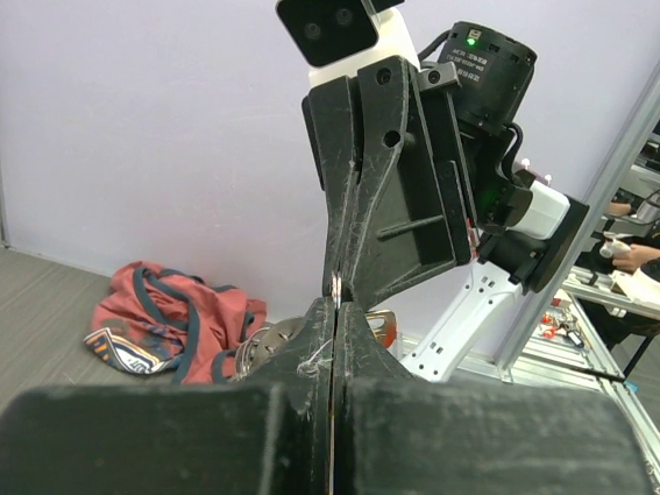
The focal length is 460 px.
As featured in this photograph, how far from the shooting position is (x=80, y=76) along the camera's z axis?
0.739m

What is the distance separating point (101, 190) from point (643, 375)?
7.816 ft

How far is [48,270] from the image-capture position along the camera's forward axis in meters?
0.815

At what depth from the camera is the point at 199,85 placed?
72.5 centimetres

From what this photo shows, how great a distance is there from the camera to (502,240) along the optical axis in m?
0.541

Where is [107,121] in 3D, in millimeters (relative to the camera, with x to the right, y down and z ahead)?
(-371, -210, 768)

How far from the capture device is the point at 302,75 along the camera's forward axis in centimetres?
70.0

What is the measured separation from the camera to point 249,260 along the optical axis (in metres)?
0.856

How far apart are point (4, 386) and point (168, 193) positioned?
380 mm

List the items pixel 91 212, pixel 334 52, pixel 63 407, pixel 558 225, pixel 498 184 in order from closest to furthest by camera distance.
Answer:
pixel 63 407
pixel 334 52
pixel 498 184
pixel 558 225
pixel 91 212

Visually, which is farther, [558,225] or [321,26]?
[558,225]

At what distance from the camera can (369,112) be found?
0.205m

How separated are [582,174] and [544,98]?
14.0 centimetres

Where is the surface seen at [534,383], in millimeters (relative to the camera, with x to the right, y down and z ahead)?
(396, 263, 862)

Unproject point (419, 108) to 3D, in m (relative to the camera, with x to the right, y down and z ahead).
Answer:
(0.040, -0.062, 0.204)

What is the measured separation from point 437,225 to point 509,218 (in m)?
0.161

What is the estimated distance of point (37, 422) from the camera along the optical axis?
3.4 cm

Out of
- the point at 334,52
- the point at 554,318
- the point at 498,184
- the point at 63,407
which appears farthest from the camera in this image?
the point at 554,318

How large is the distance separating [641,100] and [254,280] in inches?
27.42

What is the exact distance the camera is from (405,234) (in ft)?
0.645

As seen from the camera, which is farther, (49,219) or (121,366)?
(49,219)

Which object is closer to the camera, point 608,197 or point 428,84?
point 428,84

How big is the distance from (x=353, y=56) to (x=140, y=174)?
0.663m
